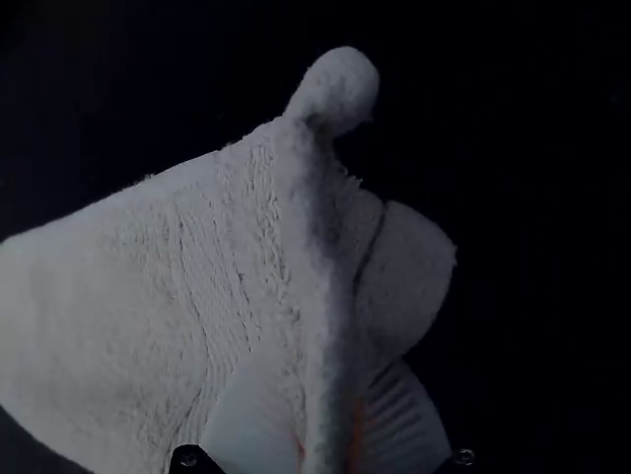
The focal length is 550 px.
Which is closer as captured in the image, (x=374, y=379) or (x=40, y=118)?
(x=374, y=379)

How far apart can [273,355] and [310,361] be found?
0.036 feet

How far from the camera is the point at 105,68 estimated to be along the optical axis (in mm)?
250

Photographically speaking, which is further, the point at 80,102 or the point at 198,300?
the point at 80,102

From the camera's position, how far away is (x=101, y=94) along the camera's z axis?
0.808 feet

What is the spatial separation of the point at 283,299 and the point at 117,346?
0.080 m

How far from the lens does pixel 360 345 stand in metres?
0.132

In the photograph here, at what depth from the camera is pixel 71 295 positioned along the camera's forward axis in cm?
19.6

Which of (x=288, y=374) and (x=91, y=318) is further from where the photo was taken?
(x=91, y=318)

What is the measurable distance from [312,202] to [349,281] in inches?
0.85

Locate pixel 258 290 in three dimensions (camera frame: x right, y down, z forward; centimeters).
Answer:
(-1.7, 1.2, 14.8)

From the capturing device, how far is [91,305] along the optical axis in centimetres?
18.9

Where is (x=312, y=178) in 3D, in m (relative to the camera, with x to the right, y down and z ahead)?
(-0.003, -0.017, 0.136)

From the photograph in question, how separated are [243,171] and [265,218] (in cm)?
1.5

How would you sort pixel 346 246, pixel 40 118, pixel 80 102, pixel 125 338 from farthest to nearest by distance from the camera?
pixel 40 118 → pixel 80 102 → pixel 125 338 → pixel 346 246

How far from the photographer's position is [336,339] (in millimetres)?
129

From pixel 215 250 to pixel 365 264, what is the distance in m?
0.046

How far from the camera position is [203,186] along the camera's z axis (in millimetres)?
159

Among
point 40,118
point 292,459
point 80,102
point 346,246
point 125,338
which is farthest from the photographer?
point 40,118

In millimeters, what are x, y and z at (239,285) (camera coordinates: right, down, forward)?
(-24, 11, 153)

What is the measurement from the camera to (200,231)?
160 millimetres

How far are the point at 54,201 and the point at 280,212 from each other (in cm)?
19.1

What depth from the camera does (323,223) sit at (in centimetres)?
13.7
